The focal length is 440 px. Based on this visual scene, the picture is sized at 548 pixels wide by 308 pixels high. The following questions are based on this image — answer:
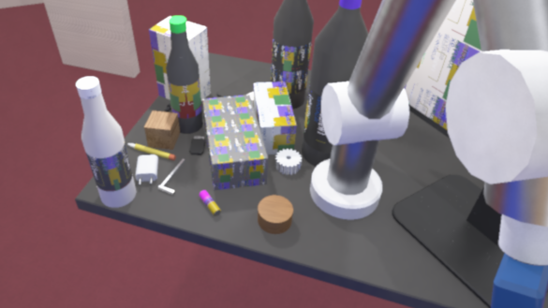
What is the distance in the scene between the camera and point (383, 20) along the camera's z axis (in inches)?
18.76

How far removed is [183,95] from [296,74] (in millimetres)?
232

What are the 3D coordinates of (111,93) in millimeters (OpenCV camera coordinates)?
(-914, -341, 2381)

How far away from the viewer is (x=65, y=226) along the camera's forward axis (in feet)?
5.647

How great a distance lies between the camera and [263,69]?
1028 millimetres

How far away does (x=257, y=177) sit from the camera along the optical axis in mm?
758

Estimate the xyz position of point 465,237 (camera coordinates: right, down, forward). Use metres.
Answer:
(0.290, 0.126, 0.706)

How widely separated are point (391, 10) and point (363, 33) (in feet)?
0.640

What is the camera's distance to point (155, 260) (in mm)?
1635

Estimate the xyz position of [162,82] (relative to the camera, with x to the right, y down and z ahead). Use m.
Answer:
(-0.239, -0.152, 0.918)

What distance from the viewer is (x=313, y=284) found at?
5.281 ft

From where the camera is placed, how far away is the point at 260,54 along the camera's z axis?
273.7cm

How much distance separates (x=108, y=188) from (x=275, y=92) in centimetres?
36.4

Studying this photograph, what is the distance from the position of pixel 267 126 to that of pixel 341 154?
164 millimetres

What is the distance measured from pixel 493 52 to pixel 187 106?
1.986ft

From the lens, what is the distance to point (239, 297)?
155.3cm

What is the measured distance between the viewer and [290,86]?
35.17 inches
